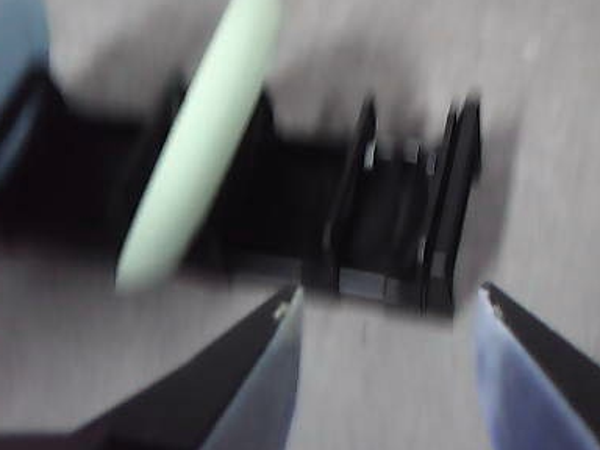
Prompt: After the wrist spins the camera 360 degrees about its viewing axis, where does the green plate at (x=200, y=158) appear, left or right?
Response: left

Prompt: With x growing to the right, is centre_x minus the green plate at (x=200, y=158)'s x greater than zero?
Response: yes

